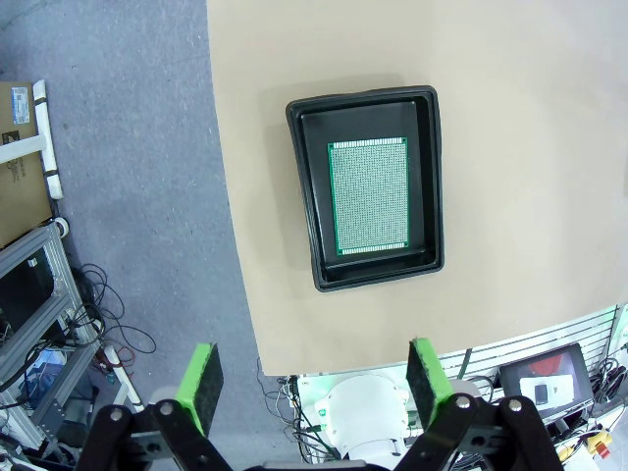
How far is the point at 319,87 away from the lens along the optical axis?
0.313 metres

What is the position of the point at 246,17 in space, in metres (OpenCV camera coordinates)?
(-0.063, -0.209, 0.282)

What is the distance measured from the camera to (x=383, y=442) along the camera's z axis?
0.490 metres

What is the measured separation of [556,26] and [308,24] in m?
0.294

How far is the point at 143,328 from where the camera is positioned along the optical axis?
143.9 centimetres

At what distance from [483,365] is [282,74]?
668 millimetres

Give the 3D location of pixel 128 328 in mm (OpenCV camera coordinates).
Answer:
(-855, 406, 1435)

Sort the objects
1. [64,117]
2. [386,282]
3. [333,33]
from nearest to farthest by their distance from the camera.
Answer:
1. [333,33]
2. [386,282]
3. [64,117]

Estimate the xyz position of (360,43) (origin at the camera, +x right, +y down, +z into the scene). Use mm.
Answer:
(44, -186, 298)

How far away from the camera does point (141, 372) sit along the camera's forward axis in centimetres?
154.3

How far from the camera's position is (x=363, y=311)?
411 millimetres

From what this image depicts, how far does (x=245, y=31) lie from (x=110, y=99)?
1.071 metres

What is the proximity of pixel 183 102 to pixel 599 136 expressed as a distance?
45.85 inches

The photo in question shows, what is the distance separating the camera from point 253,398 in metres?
1.632

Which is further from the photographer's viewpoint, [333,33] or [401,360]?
[401,360]

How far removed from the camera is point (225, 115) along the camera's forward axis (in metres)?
0.318

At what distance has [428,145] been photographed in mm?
320

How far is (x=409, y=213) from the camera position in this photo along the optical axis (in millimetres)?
365

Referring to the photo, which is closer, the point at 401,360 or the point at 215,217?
the point at 401,360

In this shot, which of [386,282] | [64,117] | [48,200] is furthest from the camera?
[48,200]

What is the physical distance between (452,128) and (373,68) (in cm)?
10.2

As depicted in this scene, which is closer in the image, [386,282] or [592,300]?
[386,282]

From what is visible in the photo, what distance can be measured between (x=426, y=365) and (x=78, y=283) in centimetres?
157.7
